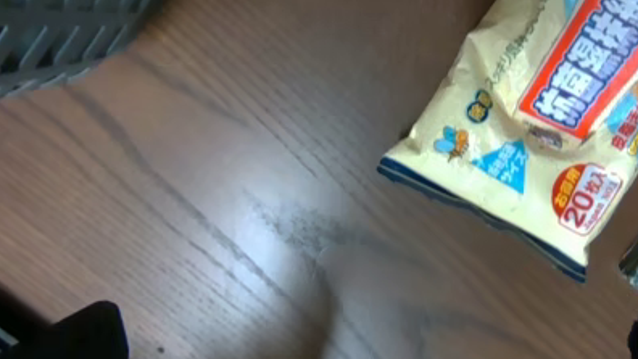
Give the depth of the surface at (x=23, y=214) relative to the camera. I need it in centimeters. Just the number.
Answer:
37.4
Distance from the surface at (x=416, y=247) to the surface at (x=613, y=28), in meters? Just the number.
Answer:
0.168
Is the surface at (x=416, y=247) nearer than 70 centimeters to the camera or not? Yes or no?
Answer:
yes
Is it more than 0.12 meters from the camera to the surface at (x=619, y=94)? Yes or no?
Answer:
yes
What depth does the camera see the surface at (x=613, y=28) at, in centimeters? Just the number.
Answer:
23.7
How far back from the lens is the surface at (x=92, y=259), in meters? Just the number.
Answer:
0.372
